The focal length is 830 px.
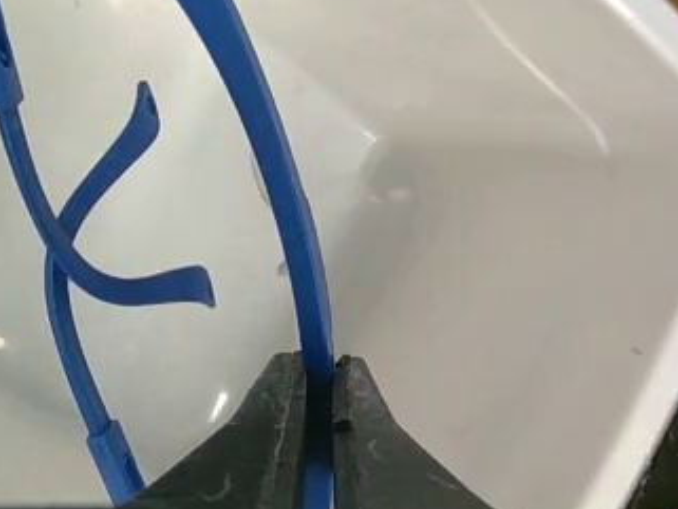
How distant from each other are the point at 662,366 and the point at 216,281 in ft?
0.639

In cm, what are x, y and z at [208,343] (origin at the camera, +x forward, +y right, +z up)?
(36.1, -5.8, -3.9)

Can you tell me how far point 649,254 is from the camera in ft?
0.814

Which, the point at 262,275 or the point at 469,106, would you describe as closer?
the point at 469,106

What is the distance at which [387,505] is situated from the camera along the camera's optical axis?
0.079 meters

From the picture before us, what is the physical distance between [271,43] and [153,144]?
0.229 feet

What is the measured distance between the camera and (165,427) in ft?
1.170

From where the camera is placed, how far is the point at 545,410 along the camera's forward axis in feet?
0.818

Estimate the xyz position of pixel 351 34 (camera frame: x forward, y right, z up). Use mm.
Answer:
(318, 5, 85)

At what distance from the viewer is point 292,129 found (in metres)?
0.374

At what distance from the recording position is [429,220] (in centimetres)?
36.9

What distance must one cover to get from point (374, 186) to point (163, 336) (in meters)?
0.119

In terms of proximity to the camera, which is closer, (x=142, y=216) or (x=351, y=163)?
(x=142, y=216)

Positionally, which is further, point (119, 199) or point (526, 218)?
point (119, 199)

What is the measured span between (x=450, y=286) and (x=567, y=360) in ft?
0.271

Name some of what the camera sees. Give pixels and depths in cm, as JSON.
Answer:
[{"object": "white bin", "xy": [664, 85], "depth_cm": 23.8}]

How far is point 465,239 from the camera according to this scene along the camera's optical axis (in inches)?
13.14

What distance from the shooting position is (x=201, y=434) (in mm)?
362
